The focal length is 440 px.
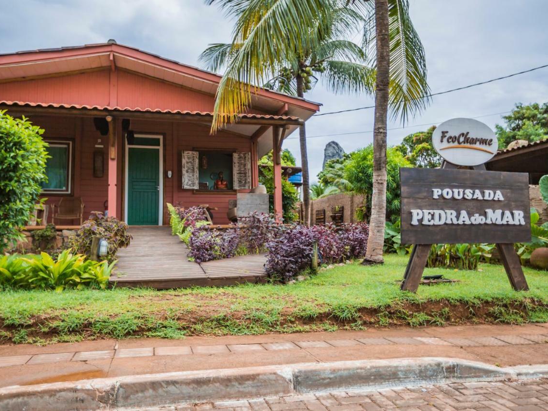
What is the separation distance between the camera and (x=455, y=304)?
17.5 ft

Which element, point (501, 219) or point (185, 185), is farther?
point (185, 185)

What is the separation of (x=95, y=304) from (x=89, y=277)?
1.17 meters

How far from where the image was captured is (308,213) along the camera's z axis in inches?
620

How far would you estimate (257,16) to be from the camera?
26.9ft

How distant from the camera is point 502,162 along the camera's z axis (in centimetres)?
1519

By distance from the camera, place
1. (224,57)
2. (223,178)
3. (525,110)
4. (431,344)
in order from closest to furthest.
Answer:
(431,344)
(223,178)
(224,57)
(525,110)

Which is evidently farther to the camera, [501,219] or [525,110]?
[525,110]

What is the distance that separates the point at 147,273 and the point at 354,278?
10.2 ft

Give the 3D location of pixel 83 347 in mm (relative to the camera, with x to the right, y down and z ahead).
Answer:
(-1710, 1278, 3944)

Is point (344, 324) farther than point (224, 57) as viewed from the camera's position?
No

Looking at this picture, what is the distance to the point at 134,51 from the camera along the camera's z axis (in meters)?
11.0

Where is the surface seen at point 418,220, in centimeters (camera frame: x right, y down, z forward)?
(184, 19, 557)

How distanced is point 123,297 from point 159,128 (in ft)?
25.8

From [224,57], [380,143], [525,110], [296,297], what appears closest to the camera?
[296,297]

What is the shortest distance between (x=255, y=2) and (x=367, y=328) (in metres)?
6.06

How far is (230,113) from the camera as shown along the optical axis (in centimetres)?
915

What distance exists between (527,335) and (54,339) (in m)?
4.87

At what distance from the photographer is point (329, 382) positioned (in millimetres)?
3345

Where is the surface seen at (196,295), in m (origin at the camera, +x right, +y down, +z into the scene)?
(-0.99, 1.14, 5.59)

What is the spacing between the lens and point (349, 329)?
4784 mm

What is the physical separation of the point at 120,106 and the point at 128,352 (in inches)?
358

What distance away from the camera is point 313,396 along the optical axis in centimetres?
322
